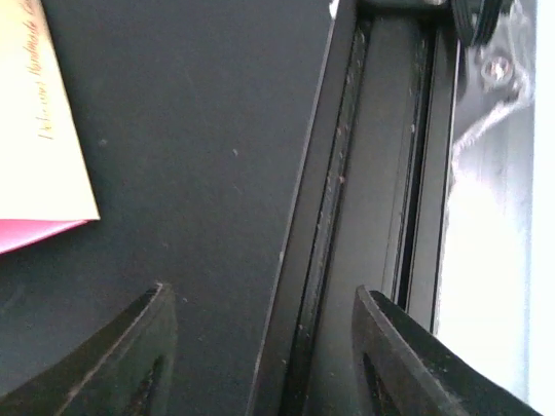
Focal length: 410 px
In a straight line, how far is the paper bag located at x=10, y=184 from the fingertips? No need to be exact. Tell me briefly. The separation between the fingertips and the paper bag located at x=10, y=184 measures 11 centimeters.
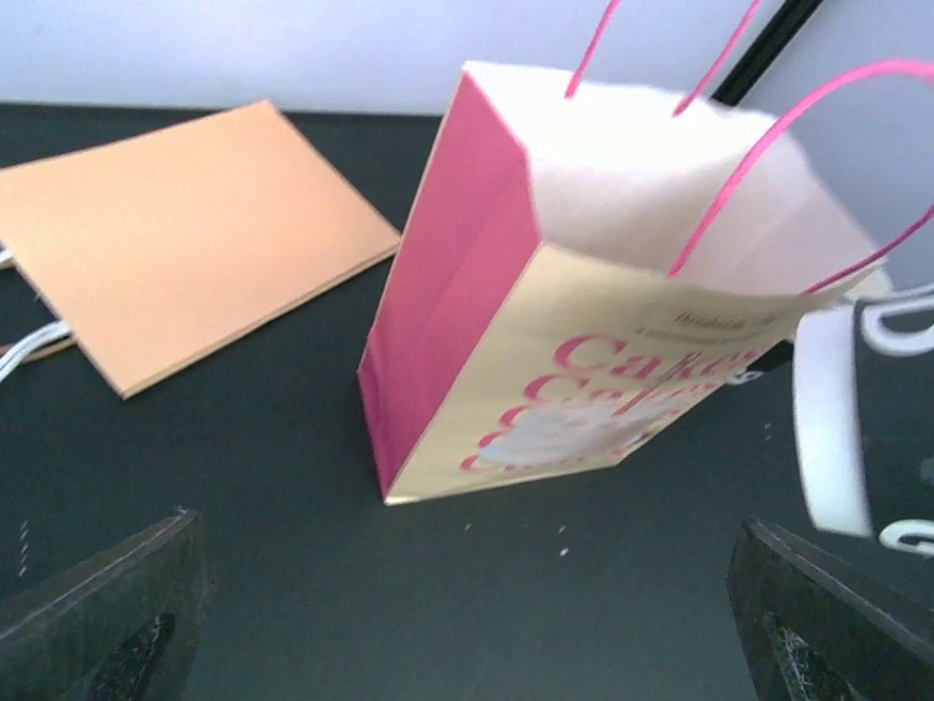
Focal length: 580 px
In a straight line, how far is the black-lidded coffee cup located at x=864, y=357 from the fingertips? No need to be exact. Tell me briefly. The separation between the fingertips and the black-lidded coffee cup located at x=864, y=357 measures 10 centimeters.
